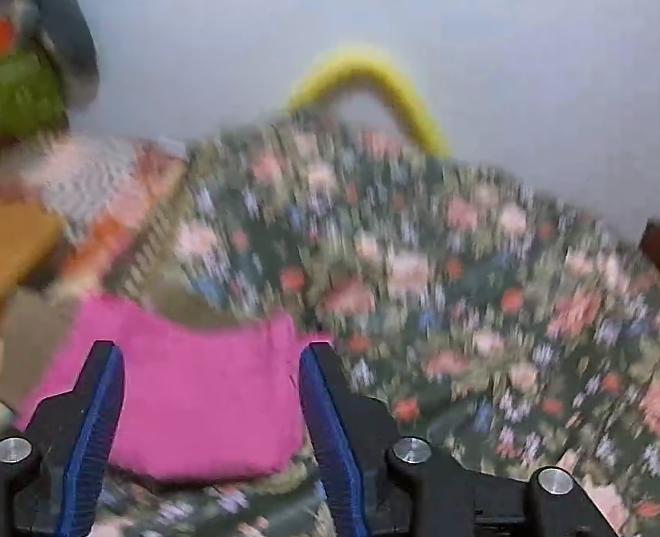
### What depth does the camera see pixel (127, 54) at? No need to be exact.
About 1.4 meters.

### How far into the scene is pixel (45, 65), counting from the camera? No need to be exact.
About 1.2 meters.

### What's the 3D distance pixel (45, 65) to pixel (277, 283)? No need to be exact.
About 1.2 meters.

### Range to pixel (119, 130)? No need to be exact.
About 1.6 meters.

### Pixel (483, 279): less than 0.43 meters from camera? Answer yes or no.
No.

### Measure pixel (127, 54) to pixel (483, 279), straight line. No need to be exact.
About 1.4 meters.

